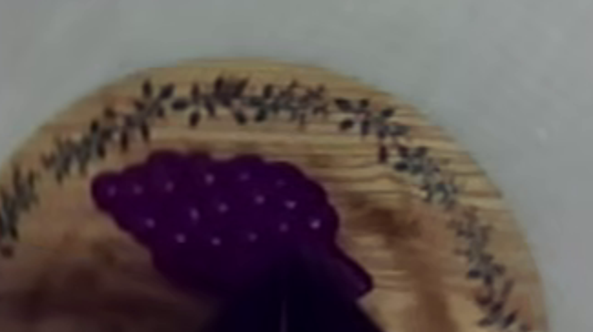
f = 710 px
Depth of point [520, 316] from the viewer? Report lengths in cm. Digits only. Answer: 34.4
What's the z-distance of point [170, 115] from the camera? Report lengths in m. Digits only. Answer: 0.360
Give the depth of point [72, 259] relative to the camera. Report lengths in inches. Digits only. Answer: 14.1
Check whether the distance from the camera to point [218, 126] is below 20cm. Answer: nope
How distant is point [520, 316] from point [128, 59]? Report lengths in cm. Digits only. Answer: 24.9
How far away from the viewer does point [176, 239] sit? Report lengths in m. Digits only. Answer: 0.316
